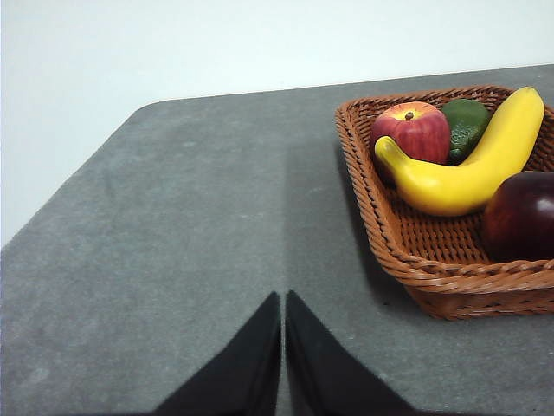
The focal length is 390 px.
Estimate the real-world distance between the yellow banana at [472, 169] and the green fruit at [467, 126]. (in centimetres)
Approx. 7.3 cm.
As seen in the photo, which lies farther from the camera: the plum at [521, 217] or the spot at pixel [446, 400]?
The plum at [521, 217].
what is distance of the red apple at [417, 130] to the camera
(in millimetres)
Approx. 324 mm.
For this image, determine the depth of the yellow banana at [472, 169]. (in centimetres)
Approx. 30.5 cm.
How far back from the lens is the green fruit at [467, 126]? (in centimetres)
Approx. 35.8 cm.
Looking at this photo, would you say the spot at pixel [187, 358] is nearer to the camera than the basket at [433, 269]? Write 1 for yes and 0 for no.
0
